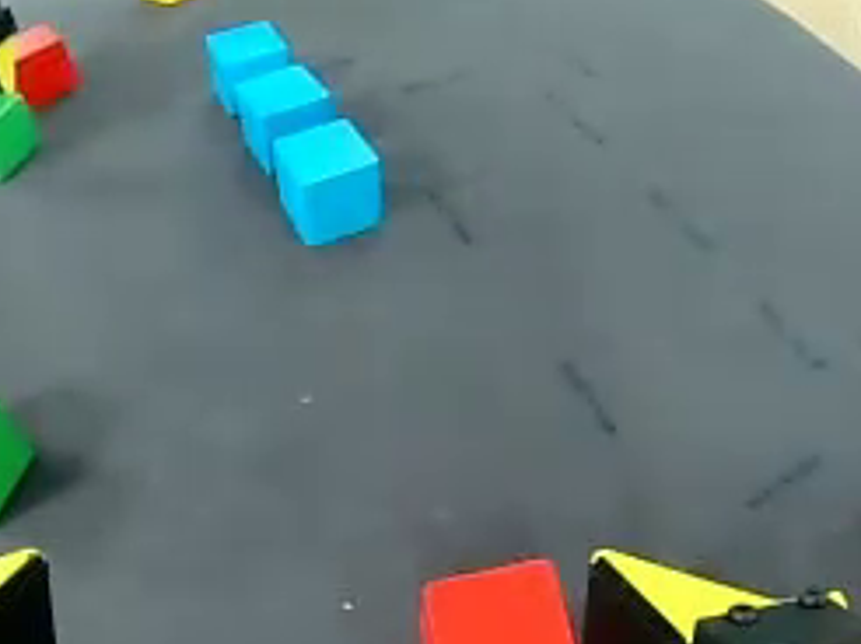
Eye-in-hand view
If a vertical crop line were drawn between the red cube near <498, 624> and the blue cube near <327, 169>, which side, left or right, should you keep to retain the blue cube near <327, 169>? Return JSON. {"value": "left"}
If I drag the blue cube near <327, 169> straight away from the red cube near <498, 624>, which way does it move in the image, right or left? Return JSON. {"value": "left"}
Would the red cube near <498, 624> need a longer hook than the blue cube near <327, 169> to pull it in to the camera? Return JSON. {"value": "no"}
